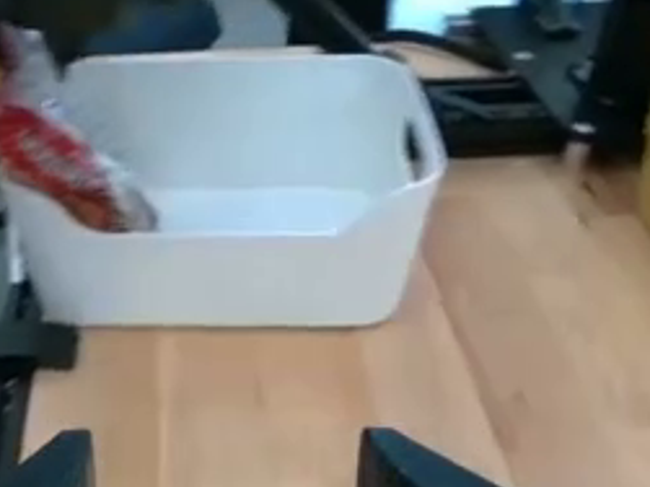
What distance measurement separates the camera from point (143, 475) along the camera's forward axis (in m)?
0.324

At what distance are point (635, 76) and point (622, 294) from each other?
0.163 metres

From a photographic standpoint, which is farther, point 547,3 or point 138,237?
point 547,3

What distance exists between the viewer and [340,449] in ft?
1.132

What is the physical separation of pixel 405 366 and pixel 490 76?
11.12 inches

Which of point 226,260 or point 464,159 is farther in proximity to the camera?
point 464,159

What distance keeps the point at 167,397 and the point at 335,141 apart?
0.201m

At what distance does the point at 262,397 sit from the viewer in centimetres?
36.5

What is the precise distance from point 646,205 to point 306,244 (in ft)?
0.682

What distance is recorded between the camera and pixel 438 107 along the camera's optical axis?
546mm

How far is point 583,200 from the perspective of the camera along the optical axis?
1.687ft

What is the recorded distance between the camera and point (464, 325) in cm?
41.5

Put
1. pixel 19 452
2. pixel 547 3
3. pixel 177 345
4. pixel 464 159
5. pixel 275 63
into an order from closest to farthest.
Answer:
pixel 19 452
pixel 177 345
pixel 275 63
pixel 464 159
pixel 547 3

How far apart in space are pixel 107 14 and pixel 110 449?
172 mm

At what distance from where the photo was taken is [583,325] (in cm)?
42.1

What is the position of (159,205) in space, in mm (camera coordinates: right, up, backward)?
(-99, 22, -492)

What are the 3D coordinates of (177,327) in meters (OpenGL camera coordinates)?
(-0.072, -0.041, -0.401)

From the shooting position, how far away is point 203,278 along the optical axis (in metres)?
0.390

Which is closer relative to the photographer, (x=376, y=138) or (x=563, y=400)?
(x=563, y=400)

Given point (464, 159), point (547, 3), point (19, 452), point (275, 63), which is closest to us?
point (19, 452)

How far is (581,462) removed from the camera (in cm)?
35.0

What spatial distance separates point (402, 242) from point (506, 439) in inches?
3.81

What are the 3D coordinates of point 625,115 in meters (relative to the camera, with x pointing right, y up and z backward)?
(0.173, 0.074, -0.550)
